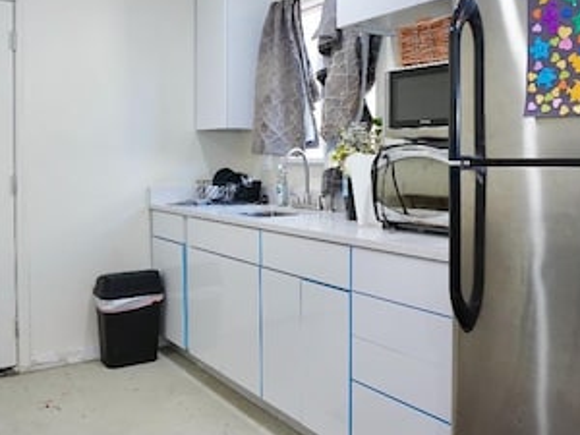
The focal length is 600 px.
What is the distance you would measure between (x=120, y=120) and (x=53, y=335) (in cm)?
135

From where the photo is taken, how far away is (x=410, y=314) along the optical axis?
1.97 m

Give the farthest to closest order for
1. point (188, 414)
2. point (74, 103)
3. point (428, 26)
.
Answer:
point (74, 103) > point (188, 414) > point (428, 26)

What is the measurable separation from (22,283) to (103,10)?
1.70 meters

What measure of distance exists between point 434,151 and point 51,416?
86.2 inches

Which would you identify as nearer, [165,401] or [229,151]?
[165,401]

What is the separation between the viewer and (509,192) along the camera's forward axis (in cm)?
148

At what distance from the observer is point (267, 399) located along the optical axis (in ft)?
9.13

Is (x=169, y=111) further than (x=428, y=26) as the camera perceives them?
Yes

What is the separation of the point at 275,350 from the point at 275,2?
6.88 ft

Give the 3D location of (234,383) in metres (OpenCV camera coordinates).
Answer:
(-0.28, 0.83, 3.09)

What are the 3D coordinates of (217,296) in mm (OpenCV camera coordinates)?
(-375, 403, 3150)

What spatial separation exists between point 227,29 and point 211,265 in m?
1.50

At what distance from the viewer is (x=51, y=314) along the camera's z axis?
3.61m

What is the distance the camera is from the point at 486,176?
1.52 m

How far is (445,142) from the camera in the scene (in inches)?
94.5

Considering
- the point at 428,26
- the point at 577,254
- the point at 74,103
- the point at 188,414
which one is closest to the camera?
the point at 577,254

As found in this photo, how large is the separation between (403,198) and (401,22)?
80 centimetres

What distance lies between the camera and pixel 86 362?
372 cm

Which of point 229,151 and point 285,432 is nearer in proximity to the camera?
point 285,432

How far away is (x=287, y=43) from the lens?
349cm

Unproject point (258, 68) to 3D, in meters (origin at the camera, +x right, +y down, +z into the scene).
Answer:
(-0.20, -0.93, 3.66)

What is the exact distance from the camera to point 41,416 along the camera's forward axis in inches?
117
